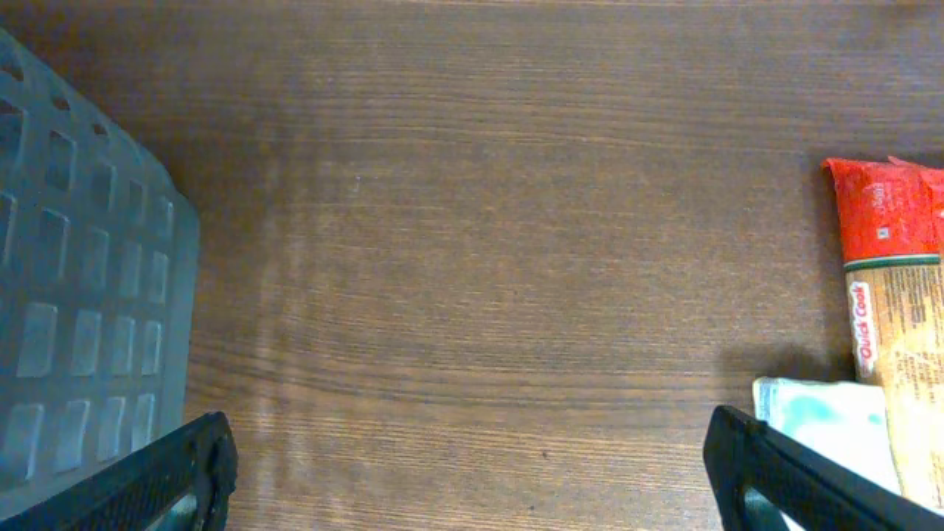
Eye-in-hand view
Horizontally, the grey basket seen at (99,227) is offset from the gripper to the left.
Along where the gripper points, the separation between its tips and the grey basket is 13.1 cm.
